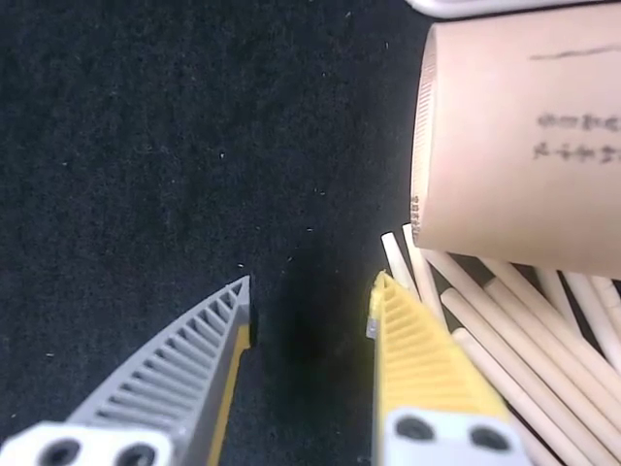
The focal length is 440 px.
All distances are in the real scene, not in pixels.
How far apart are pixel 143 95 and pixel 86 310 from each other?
0.262 feet

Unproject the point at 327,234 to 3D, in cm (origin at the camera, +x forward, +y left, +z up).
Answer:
(14.7, -0.9, -0.2)

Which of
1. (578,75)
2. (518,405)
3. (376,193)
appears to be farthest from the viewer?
(376,193)

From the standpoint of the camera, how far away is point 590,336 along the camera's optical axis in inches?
5.20

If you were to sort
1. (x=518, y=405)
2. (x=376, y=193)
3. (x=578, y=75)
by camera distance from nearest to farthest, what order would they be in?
(x=578, y=75), (x=518, y=405), (x=376, y=193)

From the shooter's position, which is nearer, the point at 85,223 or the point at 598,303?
the point at 598,303

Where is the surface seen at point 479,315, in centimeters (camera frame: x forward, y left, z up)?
(13.2, -5.4, -2.6)

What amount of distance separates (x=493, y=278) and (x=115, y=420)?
10.9 cm

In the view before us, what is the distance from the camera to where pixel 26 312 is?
0.155 meters

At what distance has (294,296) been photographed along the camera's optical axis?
14.5 cm

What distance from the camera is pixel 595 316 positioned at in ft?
0.428

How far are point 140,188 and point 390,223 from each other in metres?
0.089

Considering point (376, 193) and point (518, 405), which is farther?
point (376, 193)

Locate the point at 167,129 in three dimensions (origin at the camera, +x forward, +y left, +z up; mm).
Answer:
(161, 48, 36)

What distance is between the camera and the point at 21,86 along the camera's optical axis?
17.1 centimetres

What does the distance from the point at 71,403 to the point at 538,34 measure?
6.63 inches

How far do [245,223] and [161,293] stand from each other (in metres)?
0.037

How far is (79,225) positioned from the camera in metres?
0.159

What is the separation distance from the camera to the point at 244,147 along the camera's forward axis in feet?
0.513

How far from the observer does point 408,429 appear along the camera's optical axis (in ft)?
0.255

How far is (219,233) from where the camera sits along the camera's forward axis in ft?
0.498
